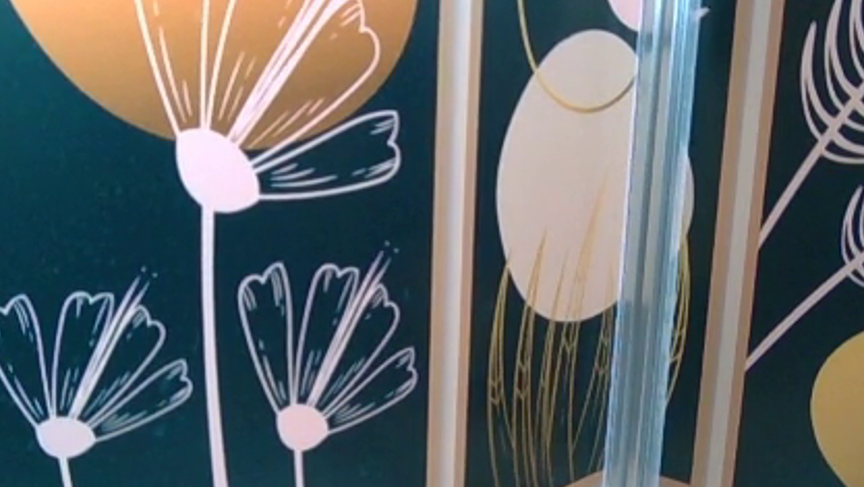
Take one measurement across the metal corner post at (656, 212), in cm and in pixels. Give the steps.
Physical span ≈ 4.8 cm
Edge pixels: (628, 210), (680, 214)
Apparent span = √((680 - 628)² + (214 - 210)²) = 52 px
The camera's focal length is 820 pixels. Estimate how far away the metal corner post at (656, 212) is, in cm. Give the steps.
Distance = focal length · physical span / apparent span = 820 · 4.8 / 52 = 75.7 cm
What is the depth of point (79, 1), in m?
0.382
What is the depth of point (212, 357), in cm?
47.0
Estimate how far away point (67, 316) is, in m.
0.404
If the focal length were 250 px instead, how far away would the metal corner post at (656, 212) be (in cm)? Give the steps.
Distance = focal length · physical span / apparent span = 250 · 4.8 / 52 = 23.1 cm
